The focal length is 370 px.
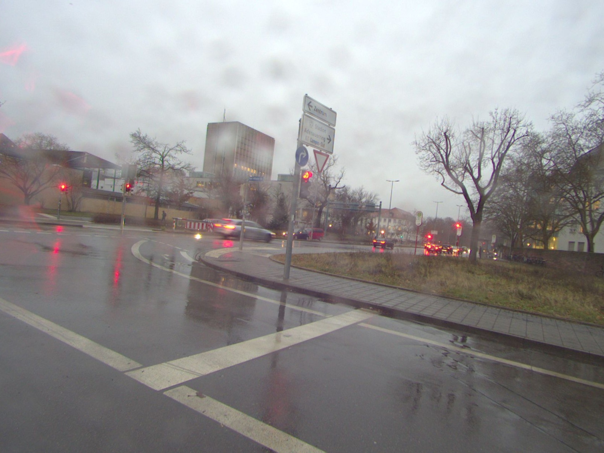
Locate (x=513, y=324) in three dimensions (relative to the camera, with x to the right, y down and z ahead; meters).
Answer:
(4.64, 2.07, 8.09)

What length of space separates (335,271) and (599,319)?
289 inches

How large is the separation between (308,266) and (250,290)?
4798 millimetres

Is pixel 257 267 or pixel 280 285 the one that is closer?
pixel 280 285

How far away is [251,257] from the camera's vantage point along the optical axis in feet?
51.4

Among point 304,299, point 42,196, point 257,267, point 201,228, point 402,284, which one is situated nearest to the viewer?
point 304,299

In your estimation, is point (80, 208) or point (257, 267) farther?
point (80, 208)

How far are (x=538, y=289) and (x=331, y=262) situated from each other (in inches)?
288

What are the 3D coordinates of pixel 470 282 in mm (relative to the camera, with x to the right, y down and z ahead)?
(5549, 1787, 12204)

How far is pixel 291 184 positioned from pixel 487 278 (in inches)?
349

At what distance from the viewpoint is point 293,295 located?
9.36m

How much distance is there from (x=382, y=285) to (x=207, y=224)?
890 inches

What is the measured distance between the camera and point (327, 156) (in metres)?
11.8

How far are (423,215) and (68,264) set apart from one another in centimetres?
2660

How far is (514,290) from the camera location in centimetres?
1178

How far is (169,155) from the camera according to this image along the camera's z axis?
183 feet

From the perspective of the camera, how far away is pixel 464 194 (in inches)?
1013

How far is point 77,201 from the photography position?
176 feet

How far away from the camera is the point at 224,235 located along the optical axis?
84.8 ft

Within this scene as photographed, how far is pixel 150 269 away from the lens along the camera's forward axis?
34.2 feet

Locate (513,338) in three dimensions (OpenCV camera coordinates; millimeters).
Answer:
(4112, 2106, 7187)

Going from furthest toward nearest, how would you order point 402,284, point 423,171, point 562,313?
point 423,171, point 402,284, point 562,313
